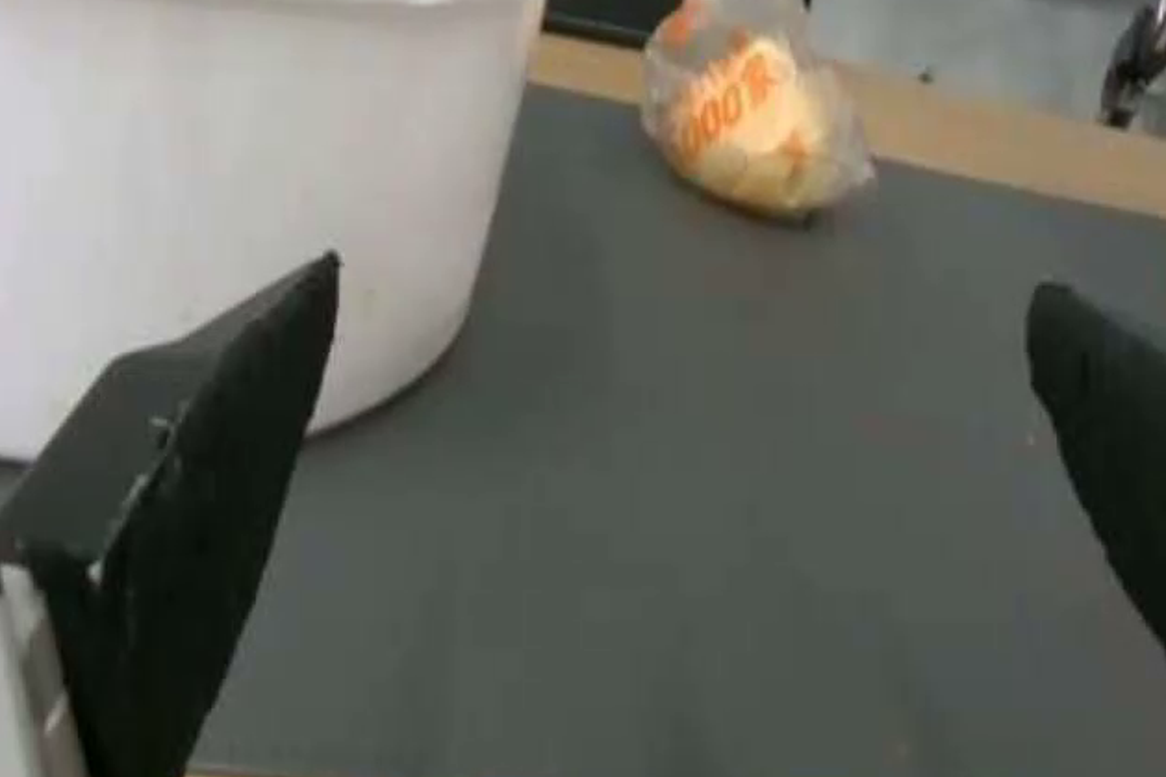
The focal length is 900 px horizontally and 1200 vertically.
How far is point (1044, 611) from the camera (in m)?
0.23
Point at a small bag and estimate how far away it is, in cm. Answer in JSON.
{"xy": [751, 119], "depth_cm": 38.7}
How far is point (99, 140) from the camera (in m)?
0.16
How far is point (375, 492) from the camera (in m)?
0.21
